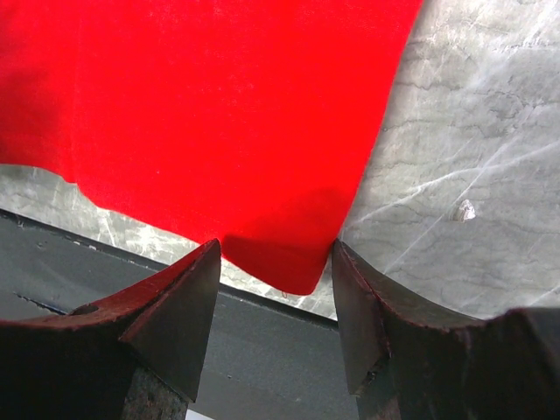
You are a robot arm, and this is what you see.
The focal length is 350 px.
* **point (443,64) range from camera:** 11 centimeters.
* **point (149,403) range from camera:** 8 centimeters.
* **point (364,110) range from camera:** 12 centimeters.
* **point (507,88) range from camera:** 11 centimeters.
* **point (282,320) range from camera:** 18 centimeters.
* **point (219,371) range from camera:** 21 centimeters.
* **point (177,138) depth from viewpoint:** 14 centimeters.
